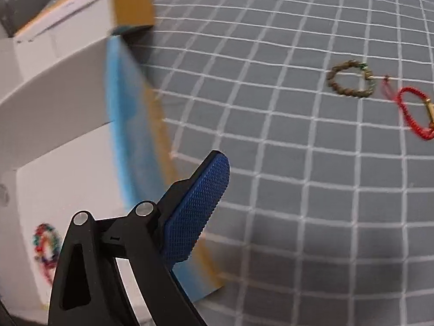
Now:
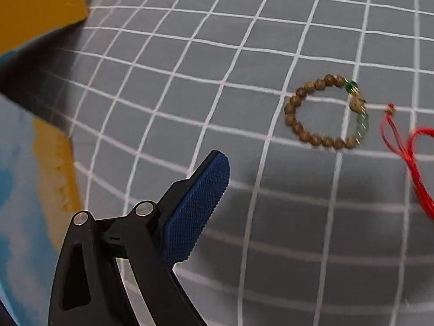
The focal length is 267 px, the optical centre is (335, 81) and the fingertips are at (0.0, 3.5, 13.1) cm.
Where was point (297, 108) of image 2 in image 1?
[333, 77]
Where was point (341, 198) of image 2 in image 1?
[364, 122]
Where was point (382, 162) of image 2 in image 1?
[384, 104]
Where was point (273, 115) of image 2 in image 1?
[320, 81]
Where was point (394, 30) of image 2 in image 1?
[386, 38]
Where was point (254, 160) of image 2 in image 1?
[311, 104]
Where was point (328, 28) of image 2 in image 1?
[346, 37]
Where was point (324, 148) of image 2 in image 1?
[352, 96]
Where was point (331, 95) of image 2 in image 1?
[352, 71]
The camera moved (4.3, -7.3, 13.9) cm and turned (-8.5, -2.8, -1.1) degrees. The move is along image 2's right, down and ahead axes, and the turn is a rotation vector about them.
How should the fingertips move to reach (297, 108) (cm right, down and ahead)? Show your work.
In image 1: (333, 77)
Lens distortion: small
Without the rotation = (333, 77) rotated by (8.5, 2.8, 1.1) degrees = (347, 37)
Parallax in y = 37 - 108 = -71 px
Pixels from centre = 37 - 81 = -44 px
Depth = (focal length · move down - pixels from centre · move ahead) / parallax = (267 · (-7.3) - (-44) · 13.9) / (-71) = (-1949.1 - (-611.6)) / (-71) = -1337.5 / (-71) = 18.8 cm
Right of the camera = (x - centre x) · depth / focal length = (297 - 335) · 18.8 / 267 = -2.7 cm
Down from the camera = (y - centre y) · depth / focal length = (108 - 81) · 18.8 / 267 = 1.9 cm
Offset = (right, down, depth) - fingertips = (-2.7, 1.9, 18.8) - (0.0, 3.5, 13.1) = (-2.7, -1.6, 5.7) cm
Is that point where the fingertips would close? no
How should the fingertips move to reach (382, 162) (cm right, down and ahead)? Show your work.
In image 1: (384, 104)
Lens distortion: small
Without the rotation = (384, 104) rotated by (8.5, 2.8, 1.1) degrees = (397, 65)
Parallax in y = 65 - 162 = -97 px
Pixels from centre = 65 - 81 = -16 px
Depth = (focal length · move down - pixels from centre · move ahead) / parallax = (267 · (-7.3) - (-16) · 13.9) / (-97) = (-1949.1 - (-222.4)) / (-97) = -1726.7 / (-97) = 17.8 cm
Right of the camera ≈ 3.3 cm
Down from the camera ≈ 5.7 cm
Offset = (right, down, depth) - fingertips = (3.3, 5.7, 17.8) - (0.0, 3.5, 13.1) = (3.3, 2.2, 4.7) cm
Is that point where the fingertips would close? no
